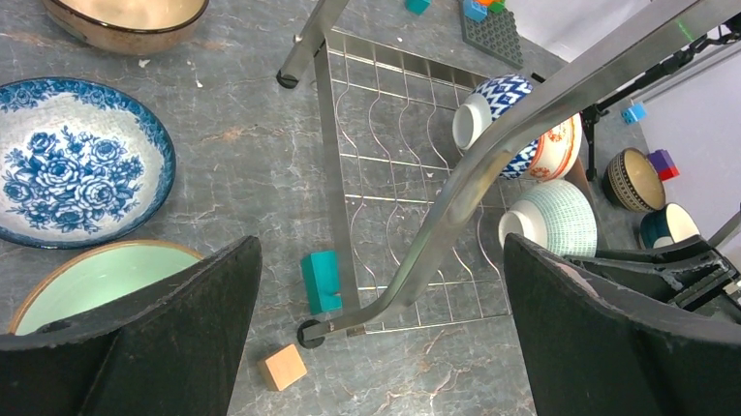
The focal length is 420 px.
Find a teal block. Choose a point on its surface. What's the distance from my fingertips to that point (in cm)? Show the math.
Where the fingertips would meet: pixel (380, 243), depth ≈ 14.9 cm
Teal block: pixel (321, 277), depth ≈ 35.5 cm
Ahead = object depth - fingertip depth = 35.5 - 14.9 = 20.6 cm
Right of the fingertips ≈ -5.3 cm
Down from the fingertips ≈ 5.5 cm
Distance = sqrt(ahead^2 + right^2 + down^2) = sqrt(20.6^2 + (-5.3)^2 + 5.5^2) = 22.0 cm
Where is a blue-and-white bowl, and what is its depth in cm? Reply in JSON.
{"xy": [73, 148], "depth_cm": 30.2}
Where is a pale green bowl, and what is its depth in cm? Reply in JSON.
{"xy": [121, 266], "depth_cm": 25.8}
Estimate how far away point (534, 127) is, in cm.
16.9
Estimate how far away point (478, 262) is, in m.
0.493
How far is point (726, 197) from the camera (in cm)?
77.8
